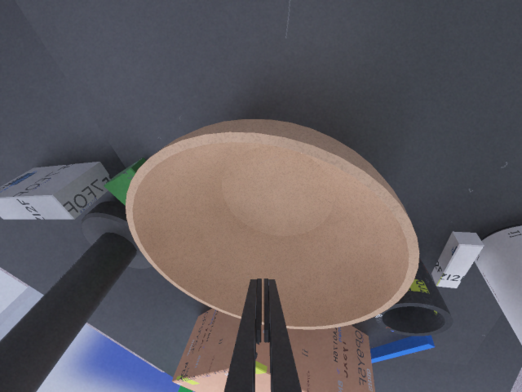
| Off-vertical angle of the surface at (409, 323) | 4 deg |
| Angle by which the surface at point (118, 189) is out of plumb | 90 deg |
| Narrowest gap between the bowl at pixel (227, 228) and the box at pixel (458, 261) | 6.6 centimeters |
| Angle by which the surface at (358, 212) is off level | 49 deg |
